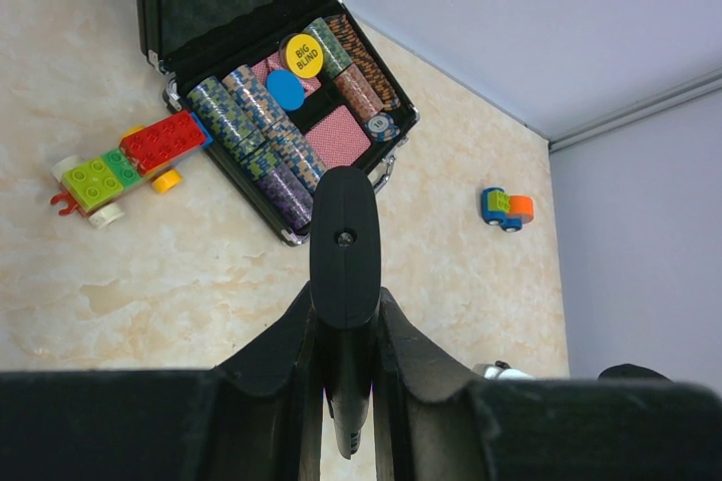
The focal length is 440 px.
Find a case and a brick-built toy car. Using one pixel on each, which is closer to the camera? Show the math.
Case: pixel (206, 37), depth ≈ 43.6 cm
Brick-built toy car: pixel (506, 209), depth ≈ 72.1 cm
Compare the depths: 43.6 < 72.1
Closer: case
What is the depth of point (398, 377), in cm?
8.2
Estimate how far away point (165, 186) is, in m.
0.41
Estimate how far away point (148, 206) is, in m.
0.41
